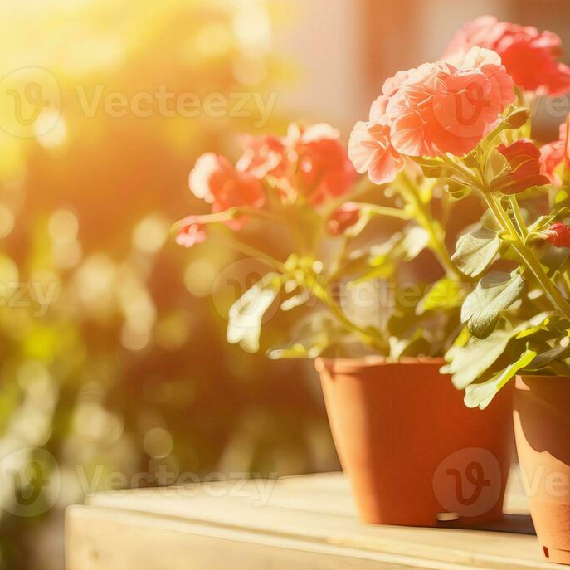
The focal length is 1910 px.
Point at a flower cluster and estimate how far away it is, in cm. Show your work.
Position in the image: (266, 173)
Edges: (179, 226), (344, 148)
Size in the image = √((344 - 179)² + (226 - 148)²) = 183 px
Real size ≈ 12.3 cm
Distance from the camera = focal length × real size / size in the image = 1910 × 12.3 / 183 = 128.4 cm
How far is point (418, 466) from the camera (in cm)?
126.3
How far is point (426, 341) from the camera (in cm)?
128.6
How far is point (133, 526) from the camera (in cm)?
133.5
